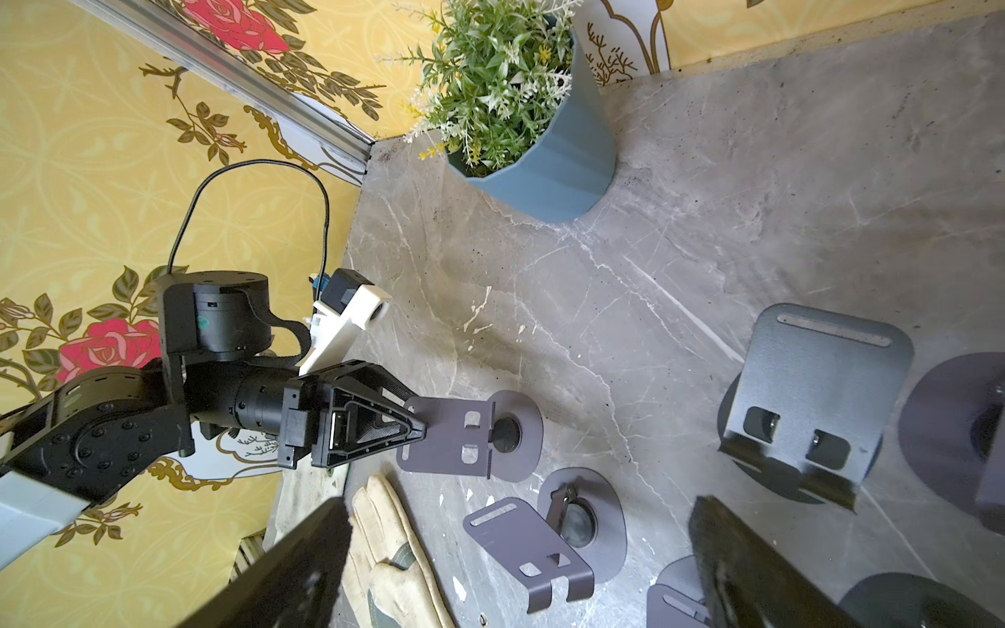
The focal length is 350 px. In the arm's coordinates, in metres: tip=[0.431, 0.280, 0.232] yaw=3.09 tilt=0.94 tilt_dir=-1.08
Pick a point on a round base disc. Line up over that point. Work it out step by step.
Round base disc: pixel (605, 552)
Going straight down, the gripper lands at: (685, 466)
Offset right in the image ~ -0.070 m
Offset up in the image ~ -0.066 m
Image right, in the arm's axes = (cos(yaw), sin(yaw)) = (cos(3.09), sin(3.09)) = (-0.999, 0.052)
Image up, in the arm's axes = (-sin(yaw), cos(yaw)) = (-0.052, -0.999)
Move = offset right * image right + offset up * image up = -0.070 * (-0.999, 0.052) + (-0.066) * (-0.052, -0.999) = (0.073, 0.062) m
Goal = tip + move = (0.431, 0.280) + (0.073, 0.062) = (0.504, 0.342) m
Distance to move = sqrt(0.073**2 + 0.062**2) = 0.096 m
Lined up to begin with (within 0.02 m)? 0.096 >= 0.02, so no
